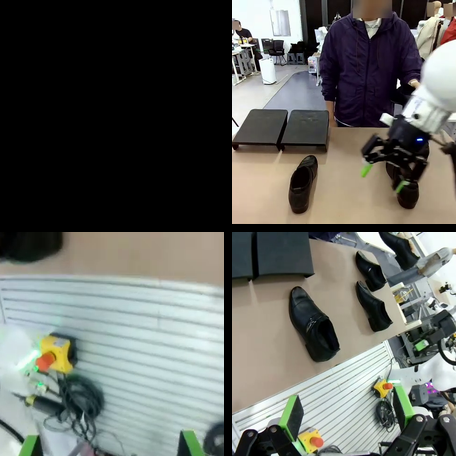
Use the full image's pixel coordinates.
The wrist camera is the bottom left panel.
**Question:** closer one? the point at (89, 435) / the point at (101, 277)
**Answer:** The nearer one is the point at (101, 277).

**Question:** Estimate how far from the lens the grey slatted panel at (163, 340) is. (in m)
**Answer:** Somewhere near 0.52 m.

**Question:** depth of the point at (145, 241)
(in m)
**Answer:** Maybe 0.31 m.

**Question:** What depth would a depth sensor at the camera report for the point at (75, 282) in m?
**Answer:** The depth is 0.56 m.

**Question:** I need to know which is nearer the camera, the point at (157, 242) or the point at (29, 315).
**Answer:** Closer: the point at (157, 242)

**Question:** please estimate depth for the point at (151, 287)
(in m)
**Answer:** Looks like 0.48 m.

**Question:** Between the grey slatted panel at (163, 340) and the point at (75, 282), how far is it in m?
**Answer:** Looks like 0.23 m.

